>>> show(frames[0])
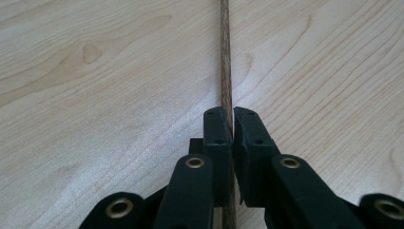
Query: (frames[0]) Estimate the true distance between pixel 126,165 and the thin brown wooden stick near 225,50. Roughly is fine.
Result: It comes to 9 cm.
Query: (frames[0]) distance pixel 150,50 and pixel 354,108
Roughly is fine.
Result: They're about 13 cm apart.
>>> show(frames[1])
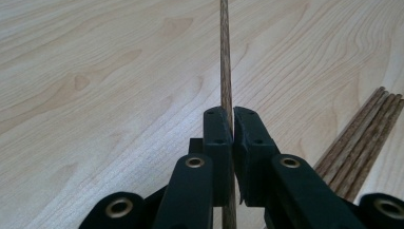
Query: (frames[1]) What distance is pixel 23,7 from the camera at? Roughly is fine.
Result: Estimated at 22 cm.
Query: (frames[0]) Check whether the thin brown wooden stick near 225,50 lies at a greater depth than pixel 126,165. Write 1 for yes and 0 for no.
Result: 1
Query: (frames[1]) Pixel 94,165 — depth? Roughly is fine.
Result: Roughly 15 cm.
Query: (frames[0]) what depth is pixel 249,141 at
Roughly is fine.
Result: Roughly 8 cm.
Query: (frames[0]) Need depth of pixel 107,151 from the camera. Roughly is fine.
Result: Maybe 11 cm.
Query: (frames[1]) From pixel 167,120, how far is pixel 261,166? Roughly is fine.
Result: I'd say 11 cm.
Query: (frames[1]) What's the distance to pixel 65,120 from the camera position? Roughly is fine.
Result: 17 cm.
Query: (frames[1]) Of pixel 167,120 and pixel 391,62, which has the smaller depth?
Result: Pixel 167,120, it seems.
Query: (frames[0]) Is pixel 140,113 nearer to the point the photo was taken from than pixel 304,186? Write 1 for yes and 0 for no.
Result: 0
